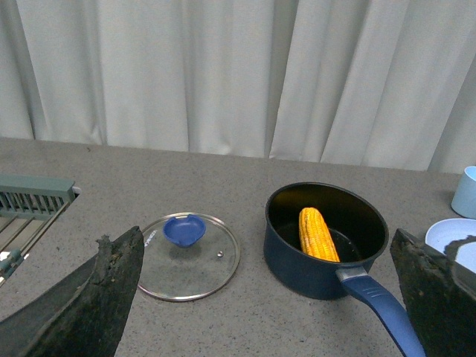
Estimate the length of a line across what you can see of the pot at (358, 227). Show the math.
Physical size: about 13.7 cm
Opposite edges: (333, 299), (382, 216)
Size in pixels = sqrt((382 - 333)^2 + (299 - 216)^2) = 96 px
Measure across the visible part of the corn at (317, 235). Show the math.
Physical size: about 4.4 cm
Opposite edges: (300, 242), (328, 232)
Size in pixels = sqrt((328 - 300)^2 + (242 - 232)^2) = 30 px
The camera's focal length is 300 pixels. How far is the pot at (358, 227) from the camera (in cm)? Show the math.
Distance from the camera = focal length * physical size / size in pixels = 300 * 13.7 / 96 = 42.8 cm
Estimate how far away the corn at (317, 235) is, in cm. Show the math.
Distance from the camera = focal length * physical size / size in pixels = 300 * 4.4 / 30 = 44.0 cm
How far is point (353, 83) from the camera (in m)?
0.599
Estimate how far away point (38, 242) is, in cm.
46.8
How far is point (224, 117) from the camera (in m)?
0.679
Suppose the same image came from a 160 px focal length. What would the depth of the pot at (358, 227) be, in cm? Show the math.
Distance from the camera = focal length * physical size / size in pixels = 160 * 13.7 / 96 = 22.8 cm
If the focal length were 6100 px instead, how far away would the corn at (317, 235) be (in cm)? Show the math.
Distance from the camera = focal length * physical size / size in pixels = 6100 * 4.4 / 30 = 894.7 cm
